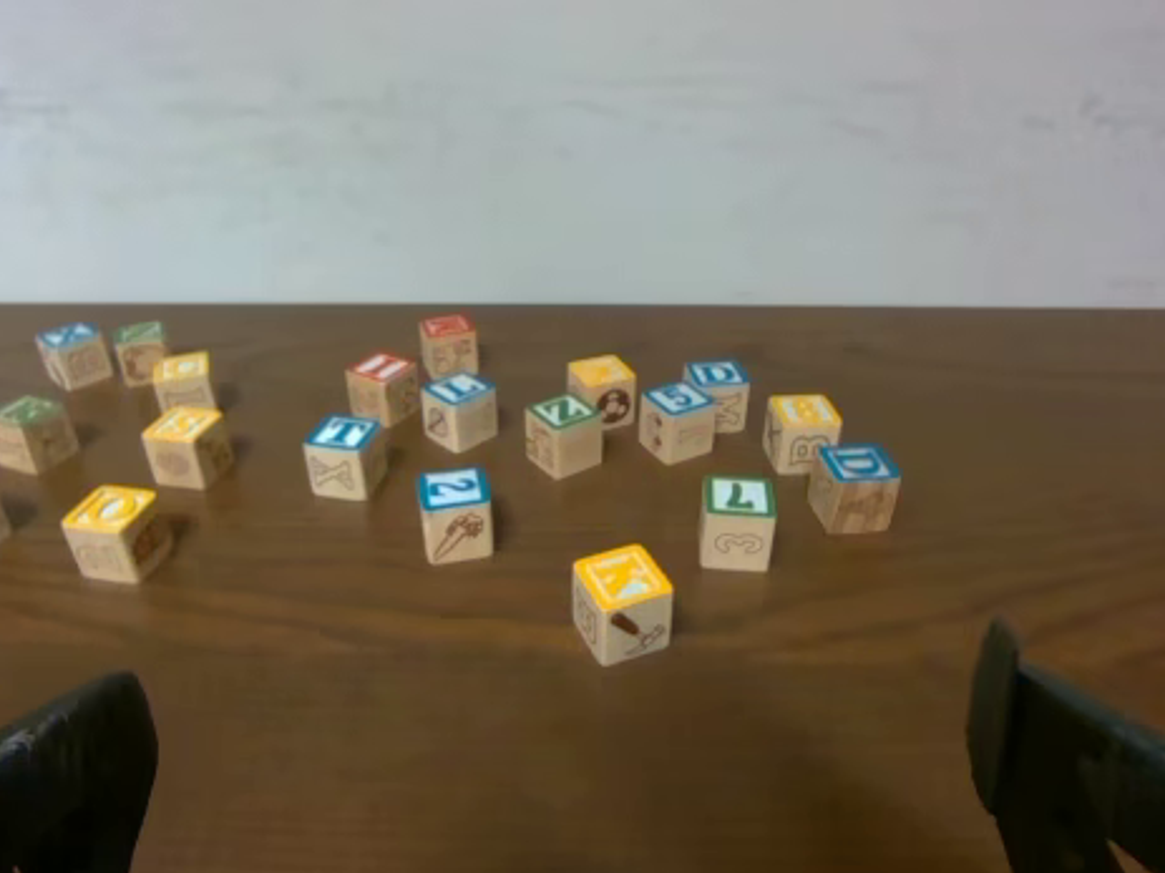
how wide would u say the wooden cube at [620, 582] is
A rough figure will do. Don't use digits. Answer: Four centimetres.
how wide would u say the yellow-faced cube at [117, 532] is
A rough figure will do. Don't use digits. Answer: Four centimetres.
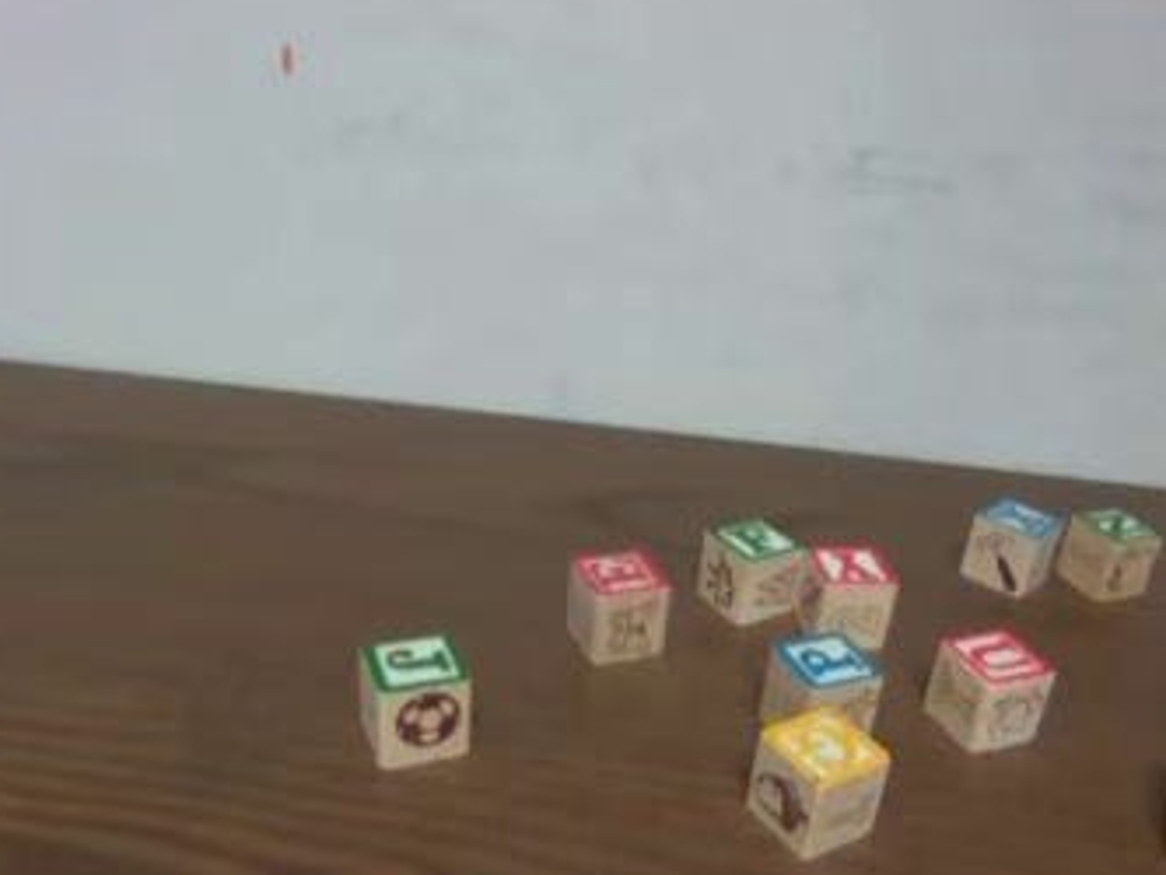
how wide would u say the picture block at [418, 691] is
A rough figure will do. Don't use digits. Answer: Three centimetres.
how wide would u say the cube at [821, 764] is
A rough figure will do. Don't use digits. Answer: Five centimetres.
